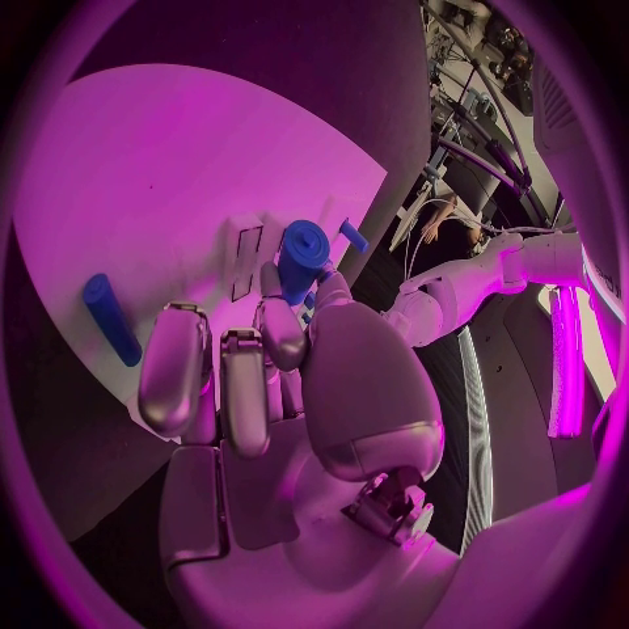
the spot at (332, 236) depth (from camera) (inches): 8.7
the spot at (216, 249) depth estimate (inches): 4.1
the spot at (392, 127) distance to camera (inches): 6.8
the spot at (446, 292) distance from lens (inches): 11.9
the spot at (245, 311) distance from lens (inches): 7.1
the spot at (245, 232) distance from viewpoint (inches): 3.9
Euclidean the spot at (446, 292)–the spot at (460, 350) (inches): 115.9
